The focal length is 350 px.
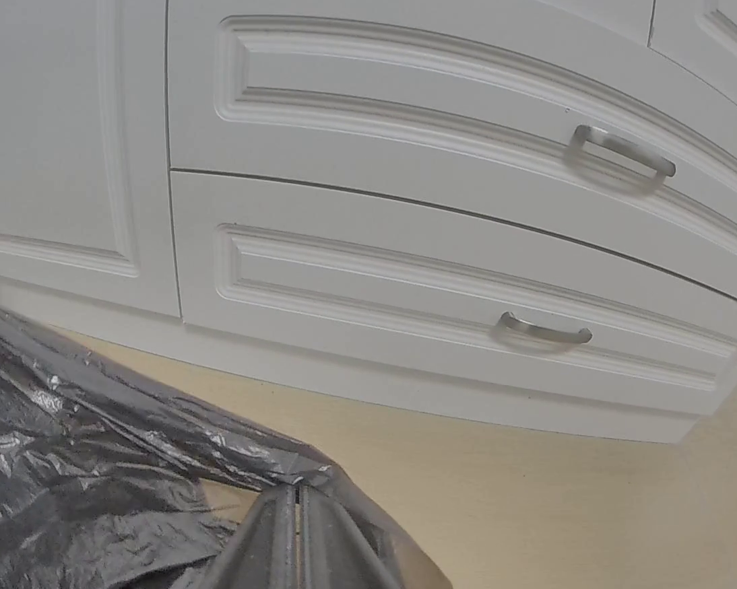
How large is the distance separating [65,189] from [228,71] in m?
0.23

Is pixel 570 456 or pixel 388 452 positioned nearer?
pixel 388 452

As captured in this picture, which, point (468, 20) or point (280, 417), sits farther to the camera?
point (280, 417)

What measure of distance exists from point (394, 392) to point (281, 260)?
0.705 feet

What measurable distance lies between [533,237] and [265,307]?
10.78 inches

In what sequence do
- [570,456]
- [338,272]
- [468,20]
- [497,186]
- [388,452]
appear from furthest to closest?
1. [570,456]
2. [388,452]
3. [338,272]
4. [497,186]
5. [468,20]

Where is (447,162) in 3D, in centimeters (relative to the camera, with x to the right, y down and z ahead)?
(6.8, -10.8, 28.5)

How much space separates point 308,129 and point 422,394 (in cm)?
32.2

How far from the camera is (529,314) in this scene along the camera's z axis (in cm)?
35.7

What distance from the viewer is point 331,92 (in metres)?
0.26

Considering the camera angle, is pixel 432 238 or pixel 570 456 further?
pixel 570 456

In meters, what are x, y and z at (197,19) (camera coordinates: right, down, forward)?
(-0.127, -0.229, 0.220)

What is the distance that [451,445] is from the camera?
41.4 cm

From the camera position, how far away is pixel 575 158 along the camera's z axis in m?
0.28

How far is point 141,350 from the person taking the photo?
1.354ft

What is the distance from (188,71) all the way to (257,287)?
0.718 ft

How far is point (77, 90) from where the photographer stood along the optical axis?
0.777 feet

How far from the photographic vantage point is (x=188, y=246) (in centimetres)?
32.5

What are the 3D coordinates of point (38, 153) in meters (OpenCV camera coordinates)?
(-0.355, -0.168, 0.263)

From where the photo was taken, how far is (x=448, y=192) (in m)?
0.30

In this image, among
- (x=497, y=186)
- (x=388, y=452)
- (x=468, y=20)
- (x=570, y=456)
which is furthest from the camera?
(x=570, y=456)

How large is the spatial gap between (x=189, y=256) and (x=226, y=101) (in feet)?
0.53

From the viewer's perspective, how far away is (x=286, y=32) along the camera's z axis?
0.760 feet
